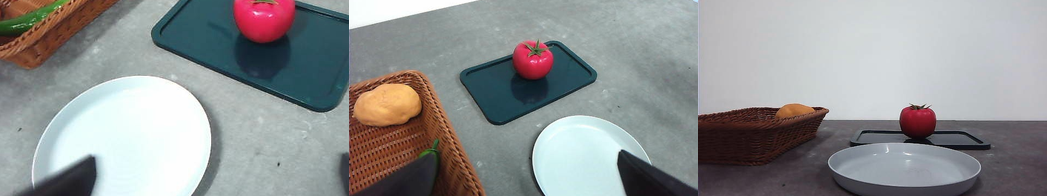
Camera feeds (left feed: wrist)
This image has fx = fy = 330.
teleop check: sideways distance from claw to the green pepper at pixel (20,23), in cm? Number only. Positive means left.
26.5
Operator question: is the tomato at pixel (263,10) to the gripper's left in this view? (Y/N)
N
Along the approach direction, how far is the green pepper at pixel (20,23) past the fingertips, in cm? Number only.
34.6
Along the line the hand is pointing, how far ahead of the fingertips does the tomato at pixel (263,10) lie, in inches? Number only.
11.7
